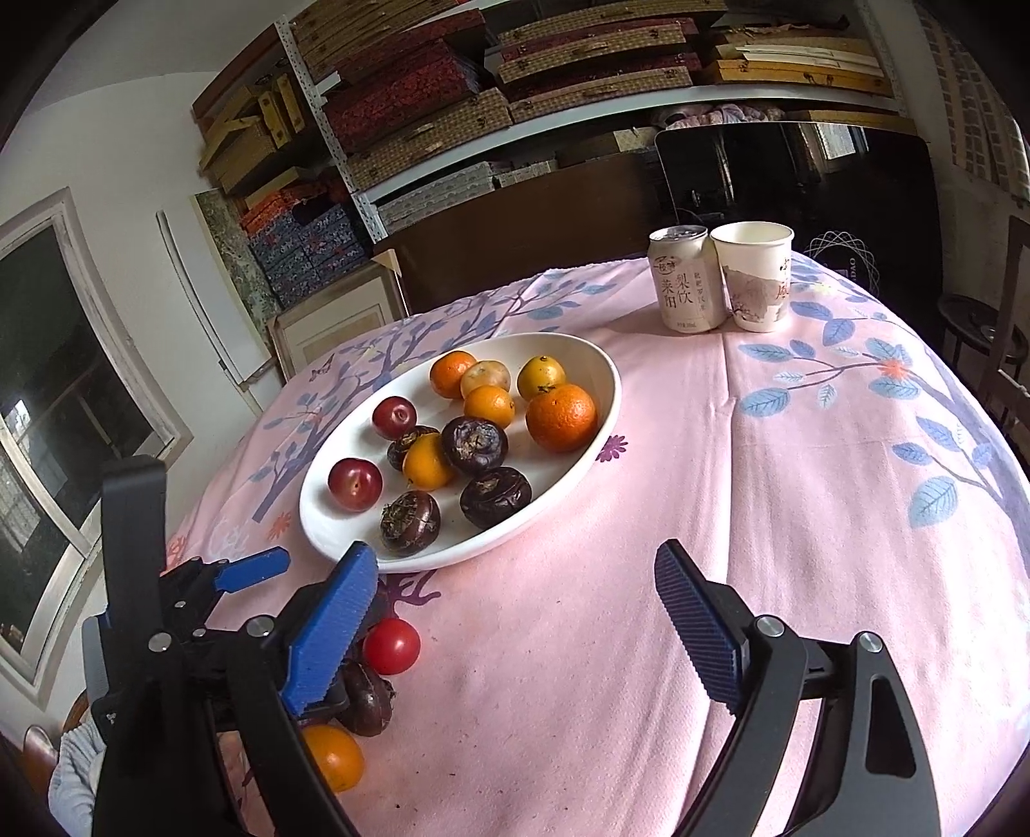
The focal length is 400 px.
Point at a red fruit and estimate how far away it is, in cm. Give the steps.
Location: (394, 416)
Edge pixels: (378, 433), (410, 402)
Span in the image = sqrt((410 - 378)^2 + (433 - 402)^2) = 45 px
Physical span ≈ 3.8 cm
Depth = focal length * physical span / span in the image = 400 * 3.8 / 45 = 33.8 cm
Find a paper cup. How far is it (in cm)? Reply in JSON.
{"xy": [752, 251], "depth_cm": 23.9}
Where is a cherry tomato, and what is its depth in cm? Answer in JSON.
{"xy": [391, 646], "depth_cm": 17.2}
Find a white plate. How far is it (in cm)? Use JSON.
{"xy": [330, 527], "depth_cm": 26.2}
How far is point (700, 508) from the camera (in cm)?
19.5
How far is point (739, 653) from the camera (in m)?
0.064
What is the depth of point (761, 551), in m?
0.159
